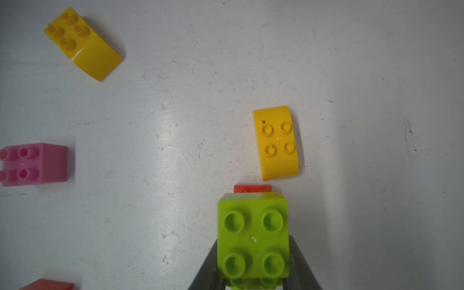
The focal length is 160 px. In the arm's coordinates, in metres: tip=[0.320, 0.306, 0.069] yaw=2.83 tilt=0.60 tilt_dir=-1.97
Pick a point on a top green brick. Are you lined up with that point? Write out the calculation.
Top green brick: at (252, 220)
Where the gripper would land if lowered straight down: (248, 243)
Gap right in the picture: about 0.000 m
Gap up in the picture: about 0.019 m
Picture right, in the arm's axes = (cos(yaw), sin(yaw)) = (cos(2.83), sin(2.83)) = (-0.952, 0.307)
Picture up, in the arm's axes = (-sin(yaw), cos(yaw)) = (-0.307, -0.952)
Move = gap right * picture right + gap up * picture up = 0.000 * (-0.952, 0.307) + 0.019 * (-0.307, -0.952) = (-0.006, -0.018) m
Target = tip + move = (0.320, 0.306) + (-0.006, -0.018) = (0.314, 0.288) m
Distance to move = sqrt((-0.006)^2 + (-0.018)^2) = 0.019 m
Lined up (within 0.02 m)? 0.019 < 0.02, so yes
